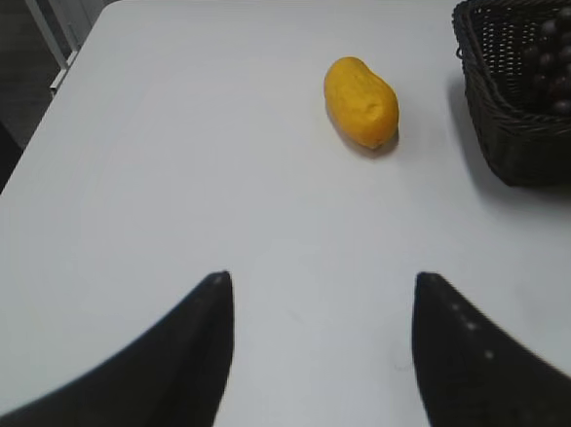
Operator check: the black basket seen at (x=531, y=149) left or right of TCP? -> right
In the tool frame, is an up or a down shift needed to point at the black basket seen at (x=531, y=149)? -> down
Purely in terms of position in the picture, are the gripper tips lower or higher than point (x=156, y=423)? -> higher
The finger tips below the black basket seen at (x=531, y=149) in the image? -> yes
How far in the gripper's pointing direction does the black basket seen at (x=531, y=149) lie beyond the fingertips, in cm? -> 25.2
